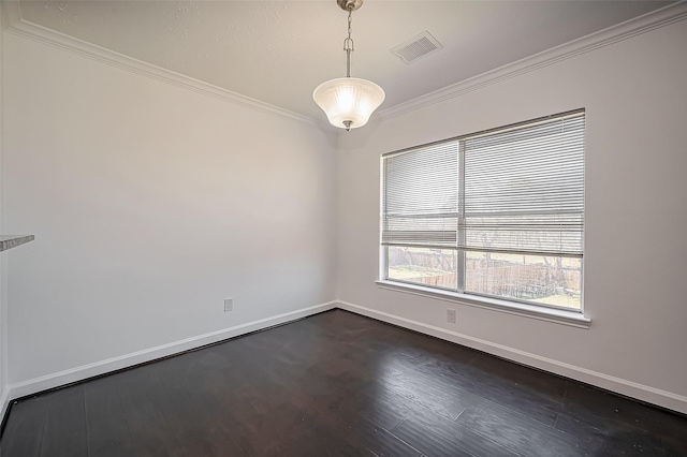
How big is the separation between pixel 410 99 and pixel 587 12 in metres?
1.61

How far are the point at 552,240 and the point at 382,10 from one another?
89.8 inches

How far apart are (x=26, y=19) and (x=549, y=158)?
412 centimetres

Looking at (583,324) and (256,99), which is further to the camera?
(256,99)

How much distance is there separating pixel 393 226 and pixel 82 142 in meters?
3.15

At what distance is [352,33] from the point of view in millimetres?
2178

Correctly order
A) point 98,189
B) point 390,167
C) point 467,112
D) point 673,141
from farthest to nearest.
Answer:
1. point 390,167
2. point 467,112
3. point 98,189
4. point 673,141

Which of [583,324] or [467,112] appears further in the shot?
[467,112]

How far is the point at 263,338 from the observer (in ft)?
10.6

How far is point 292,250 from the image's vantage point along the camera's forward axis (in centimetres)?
381

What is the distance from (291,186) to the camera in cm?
378

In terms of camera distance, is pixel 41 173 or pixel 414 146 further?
pixel 414 146

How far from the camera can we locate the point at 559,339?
2.42m

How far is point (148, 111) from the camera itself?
8.68 feet

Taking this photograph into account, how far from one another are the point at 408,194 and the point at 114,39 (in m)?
3.08

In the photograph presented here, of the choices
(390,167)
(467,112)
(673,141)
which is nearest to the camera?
(673,141)

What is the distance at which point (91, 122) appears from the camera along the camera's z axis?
7.77ft

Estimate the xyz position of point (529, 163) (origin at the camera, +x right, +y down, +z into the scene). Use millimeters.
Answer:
(1687, -588, 2637)

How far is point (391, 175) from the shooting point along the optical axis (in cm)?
376

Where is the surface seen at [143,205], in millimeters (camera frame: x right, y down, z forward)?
(-1810, -209, 2631)

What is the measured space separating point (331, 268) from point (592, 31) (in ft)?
11.8

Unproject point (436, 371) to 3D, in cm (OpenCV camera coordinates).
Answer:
(80, 123, 251)

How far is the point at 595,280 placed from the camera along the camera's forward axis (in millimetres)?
2285
